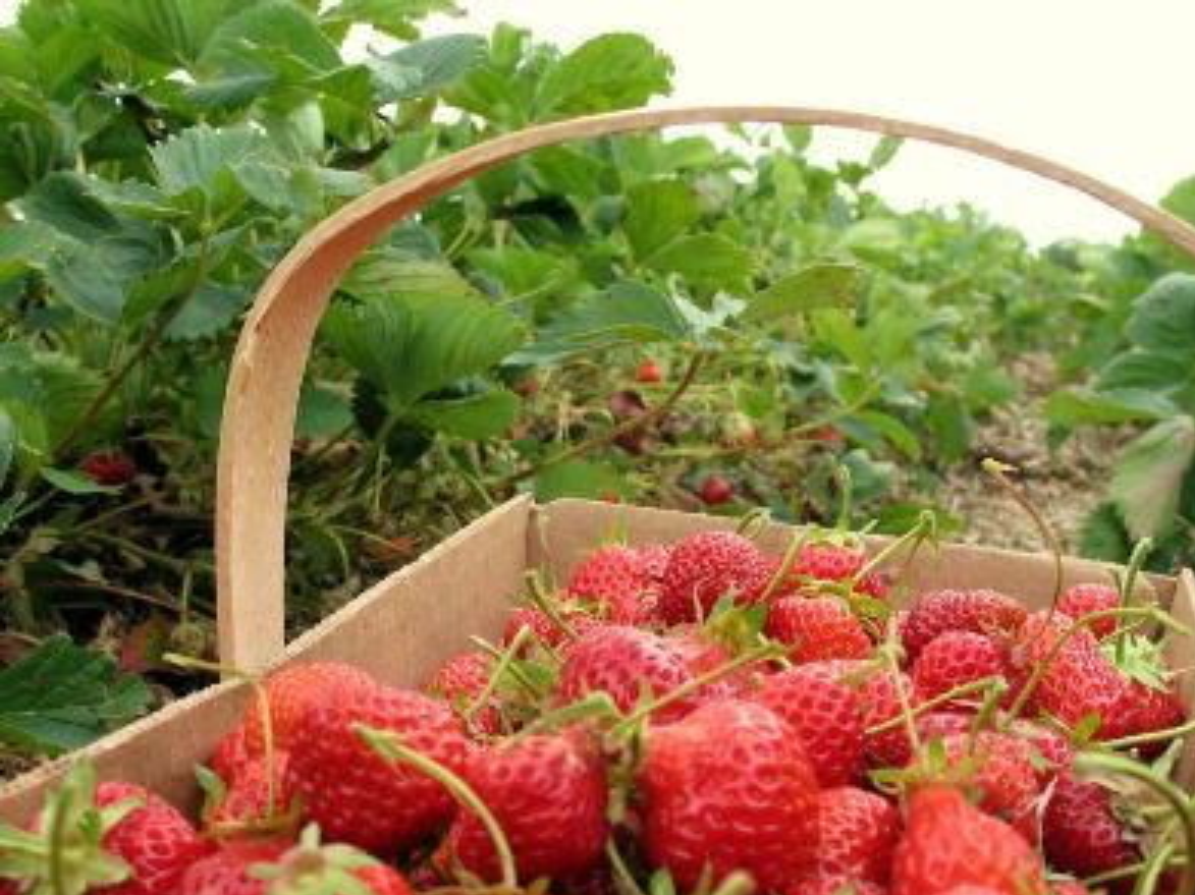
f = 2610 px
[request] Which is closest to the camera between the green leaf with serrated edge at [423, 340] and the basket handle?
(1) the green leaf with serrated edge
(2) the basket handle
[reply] (2) the basket handle
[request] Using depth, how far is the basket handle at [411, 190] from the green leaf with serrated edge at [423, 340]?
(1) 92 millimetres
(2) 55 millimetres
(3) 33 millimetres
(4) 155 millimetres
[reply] (4) 155 millimetres
